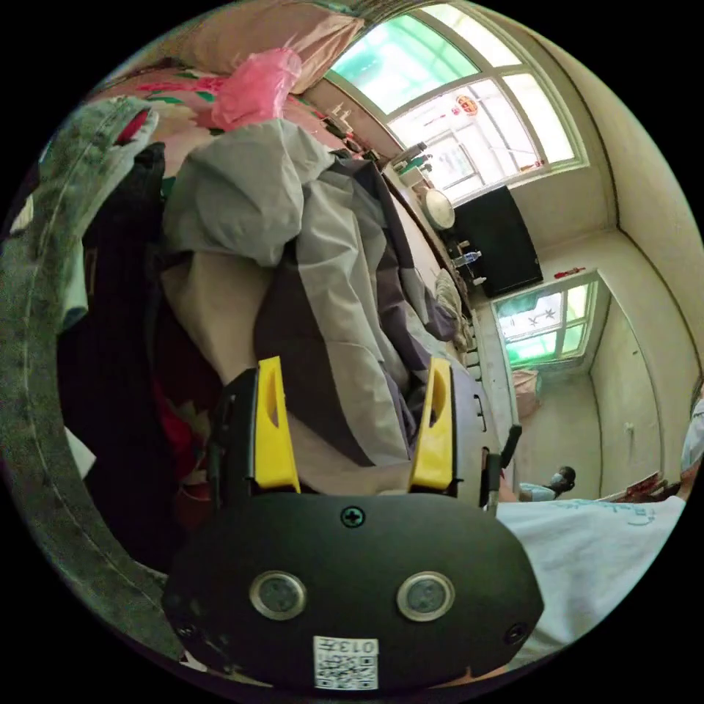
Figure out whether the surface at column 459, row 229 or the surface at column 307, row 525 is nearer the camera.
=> The surface at column 307, row 525.
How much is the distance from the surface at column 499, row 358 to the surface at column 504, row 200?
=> 1.22m.
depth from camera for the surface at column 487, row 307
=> 1.53m.
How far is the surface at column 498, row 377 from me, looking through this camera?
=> 1.22m.
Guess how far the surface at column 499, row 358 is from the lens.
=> 1.28m.
